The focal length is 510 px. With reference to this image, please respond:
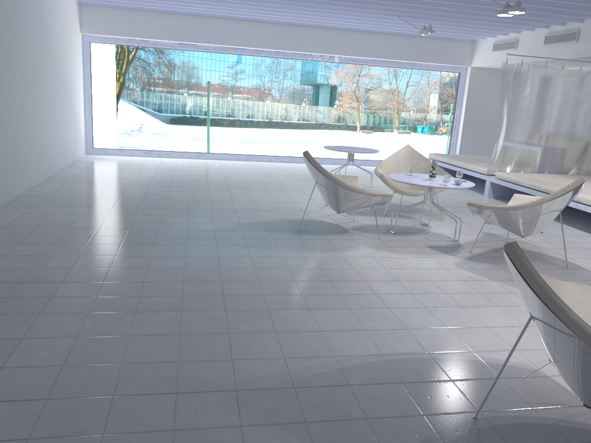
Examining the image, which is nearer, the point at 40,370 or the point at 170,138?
the point at 40,370

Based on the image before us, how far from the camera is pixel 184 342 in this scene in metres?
2.56

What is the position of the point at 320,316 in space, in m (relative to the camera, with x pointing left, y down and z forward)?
(-0.14, 0.55, 2.97)

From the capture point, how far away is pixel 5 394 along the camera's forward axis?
6.72ft

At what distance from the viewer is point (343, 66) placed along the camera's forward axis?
11057mm

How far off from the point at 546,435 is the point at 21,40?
19.8 ft

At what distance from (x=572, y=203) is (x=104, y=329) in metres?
5.11

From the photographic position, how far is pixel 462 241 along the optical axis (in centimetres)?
484

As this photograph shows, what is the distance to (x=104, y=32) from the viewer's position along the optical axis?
8437 mm

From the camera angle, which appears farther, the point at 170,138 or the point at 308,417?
the point at 170,138

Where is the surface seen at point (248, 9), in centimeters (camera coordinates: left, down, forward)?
(71, -321, 775)

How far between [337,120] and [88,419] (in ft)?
32.9

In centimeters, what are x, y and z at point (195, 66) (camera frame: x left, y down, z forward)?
(205, -318, 1050)

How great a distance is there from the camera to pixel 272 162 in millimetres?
9629

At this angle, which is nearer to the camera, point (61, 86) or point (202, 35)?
point (61, 86)

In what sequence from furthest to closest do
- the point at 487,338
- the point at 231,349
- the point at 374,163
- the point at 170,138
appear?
the point at 170,138 → the point at 374,163 → the point at 487,338 → the point at 231,349

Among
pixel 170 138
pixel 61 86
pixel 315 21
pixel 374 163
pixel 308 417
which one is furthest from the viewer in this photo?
pixel 170 138

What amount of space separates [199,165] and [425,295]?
5956 mm

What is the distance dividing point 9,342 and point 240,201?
369 cm

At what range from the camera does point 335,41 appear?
30.1 feet

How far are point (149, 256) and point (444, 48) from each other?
7760 mm

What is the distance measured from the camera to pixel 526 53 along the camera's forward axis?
8.11 m

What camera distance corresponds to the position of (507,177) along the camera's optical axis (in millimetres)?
6847
